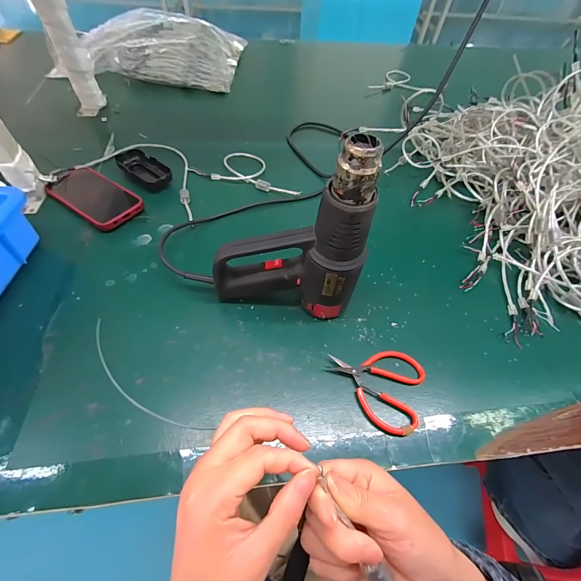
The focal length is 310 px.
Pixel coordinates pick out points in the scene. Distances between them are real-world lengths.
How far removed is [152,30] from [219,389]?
0.964 meters

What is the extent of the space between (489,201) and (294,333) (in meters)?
0.427

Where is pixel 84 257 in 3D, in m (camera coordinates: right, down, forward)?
(-0.303, -0.049, 0.450)

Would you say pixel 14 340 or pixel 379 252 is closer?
pixel 14 340

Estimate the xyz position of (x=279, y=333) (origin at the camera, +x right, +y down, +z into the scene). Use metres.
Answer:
(-0.015, 0.056, 0.399)

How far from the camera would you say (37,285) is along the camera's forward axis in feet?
1.355

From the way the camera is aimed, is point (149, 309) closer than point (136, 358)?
No

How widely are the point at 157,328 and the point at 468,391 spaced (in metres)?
0.392

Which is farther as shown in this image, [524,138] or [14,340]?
[524,138]

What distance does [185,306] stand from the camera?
1.354ft

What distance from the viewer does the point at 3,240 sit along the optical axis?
378mm

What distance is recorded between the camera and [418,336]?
0.409 m

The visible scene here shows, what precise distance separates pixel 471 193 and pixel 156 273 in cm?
55.0

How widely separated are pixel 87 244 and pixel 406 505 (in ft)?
1.678

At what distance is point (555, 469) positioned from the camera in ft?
1.847

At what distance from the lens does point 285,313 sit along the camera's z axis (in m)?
0.417

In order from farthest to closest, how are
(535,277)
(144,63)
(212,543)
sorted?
(144,63) > (535,277) > (212,543)

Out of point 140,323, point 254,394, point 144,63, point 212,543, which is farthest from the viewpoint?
point 144,63

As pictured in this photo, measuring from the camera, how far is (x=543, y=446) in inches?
13.35

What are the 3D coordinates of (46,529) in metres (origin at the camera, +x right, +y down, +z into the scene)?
(-1.298, 1.267, 1.623)

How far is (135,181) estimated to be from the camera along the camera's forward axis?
1.787 ft

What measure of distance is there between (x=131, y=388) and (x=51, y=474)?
0.098m

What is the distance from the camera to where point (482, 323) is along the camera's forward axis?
427 mm
